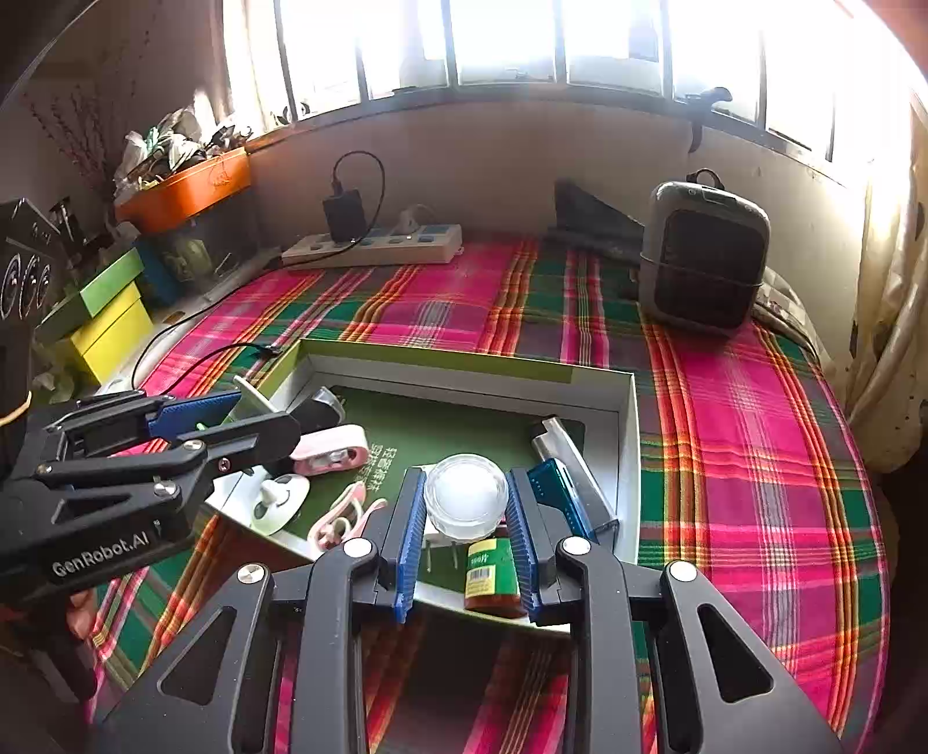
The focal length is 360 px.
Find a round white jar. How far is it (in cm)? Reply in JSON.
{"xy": [466, 496], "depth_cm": 10.7}
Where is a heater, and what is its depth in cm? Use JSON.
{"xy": [705, 258], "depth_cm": 22.9}
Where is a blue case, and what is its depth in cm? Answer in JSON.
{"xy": [560, 490], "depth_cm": 16.3}
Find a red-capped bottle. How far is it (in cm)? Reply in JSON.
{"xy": [490, 575], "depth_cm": 12.9}
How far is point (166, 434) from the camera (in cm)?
11.6
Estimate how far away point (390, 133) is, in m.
0.40
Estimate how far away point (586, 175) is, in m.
0.38
